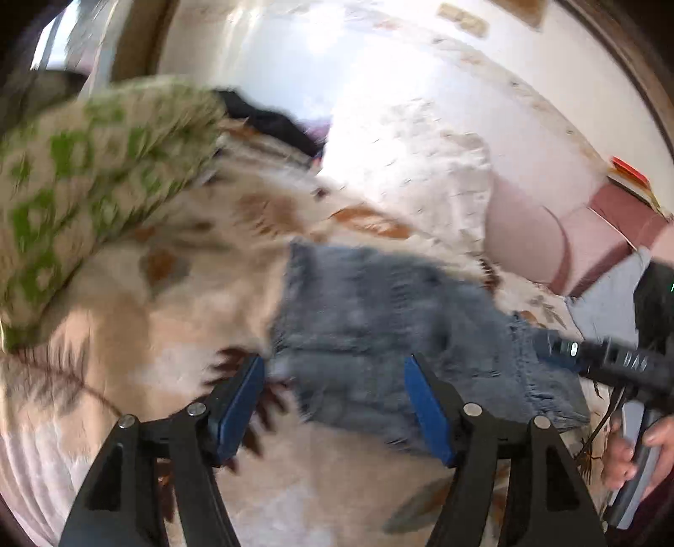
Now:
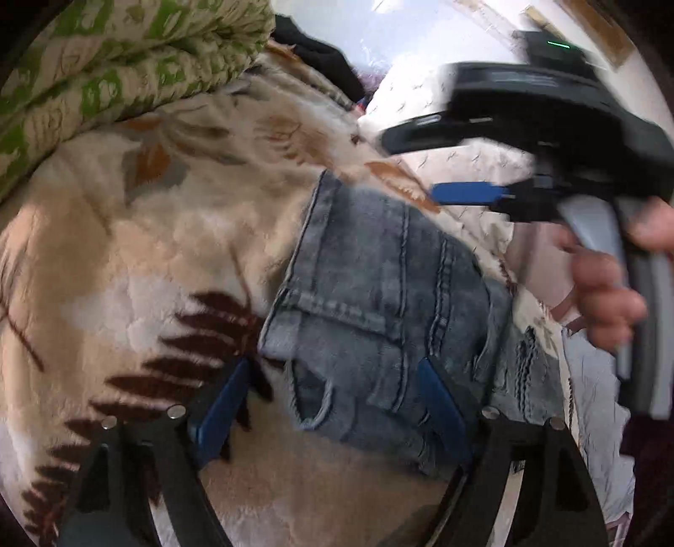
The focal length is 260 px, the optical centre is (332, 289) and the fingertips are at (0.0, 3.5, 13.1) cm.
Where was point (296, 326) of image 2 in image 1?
[291, 358]
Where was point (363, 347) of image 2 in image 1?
[340, 362]
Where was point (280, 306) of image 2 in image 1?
[278, 346]
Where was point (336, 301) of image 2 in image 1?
[317, 334]
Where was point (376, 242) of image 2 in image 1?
[341, 285]
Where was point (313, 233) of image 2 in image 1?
[292, 291]
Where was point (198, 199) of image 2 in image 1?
[203, 285]
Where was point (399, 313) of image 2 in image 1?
[366, 331]
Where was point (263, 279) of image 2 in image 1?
[264, 332]
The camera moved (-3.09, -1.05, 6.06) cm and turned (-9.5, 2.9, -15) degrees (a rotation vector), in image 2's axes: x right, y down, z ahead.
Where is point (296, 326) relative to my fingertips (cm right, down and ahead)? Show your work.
Same point in image 1: (291, 358)
Lens distortion: too large to triangulate
Depth by eye ≈ 12.8 cm
Right of the camera = (x − centre x) × depth ÷ focal length = (296 − 332) × 12.8 ÷ 260 = -1.8 cm
Down from the camera = (y − centre y) × depth ÷ focal length = (326 − 289) × 12.8 ÷ 260 = 1.8 cm
From the fingertips = (right, down, depth) − fingertips = (-1.8, 1.8, 12.8) − (0.0, 3.5, 13.1) = (-1.8, -1.7, -0.3) cm
Between the fingers? maybe
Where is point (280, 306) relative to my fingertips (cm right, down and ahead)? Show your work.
Same point in image 1: (278, 346)
Lens distortion: too large to triangulate
Depth by eye ≈ 13.0 cm
Right of the camera = (x − centre x) × depth ÷ focal length = (280 − 332) × 13.0 ÷ 260 = -2.6 cm
Down from the camera = (y − centre y) × depth ÷ focal length = (306 − 289) × 13.0 ÷ 260 = 0.8 cm
From the fingertips = (right, down, depth) − fingertips = (-2.6, 0.8, 13.0) − (0.0, 3.5, 13.1) = (-2.6, -2.7, -0.1) cm
Between the fingers? no
